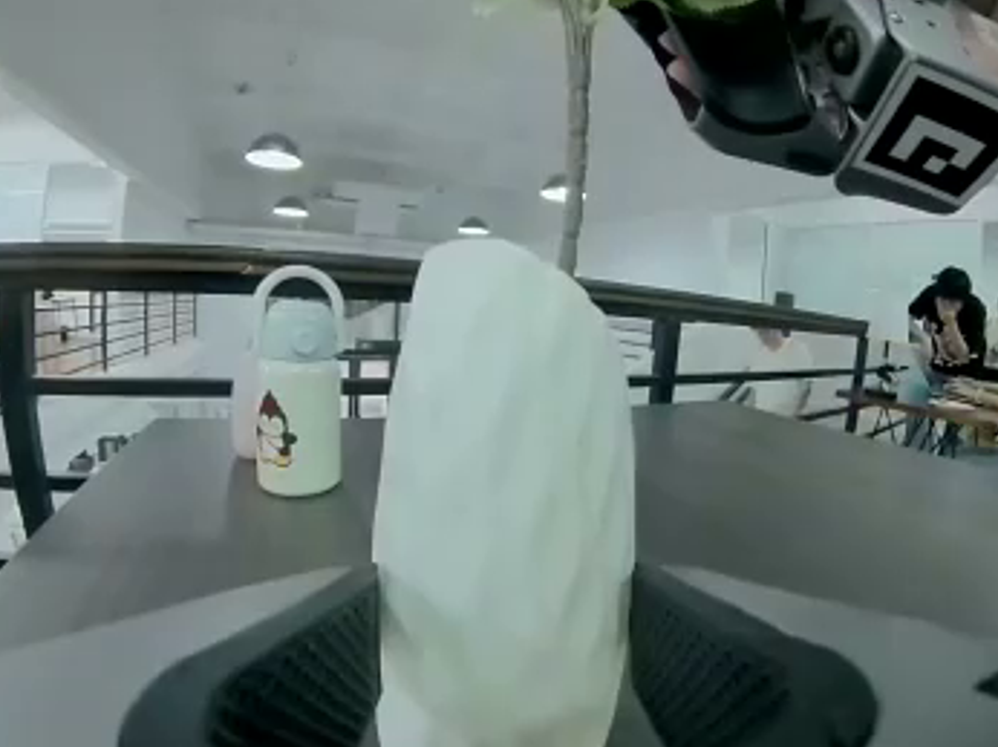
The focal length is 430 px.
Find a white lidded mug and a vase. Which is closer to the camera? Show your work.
White lidded mug: pixel (298, 419), depth: about 37.2 cm
Vase: pixel (500, 566), depth: about 8.5 cm
Comparison: 8.5 < 37.2
Closer to the camera: vase
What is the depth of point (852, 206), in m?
4.36
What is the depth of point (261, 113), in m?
4.20
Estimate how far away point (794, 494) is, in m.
0.45
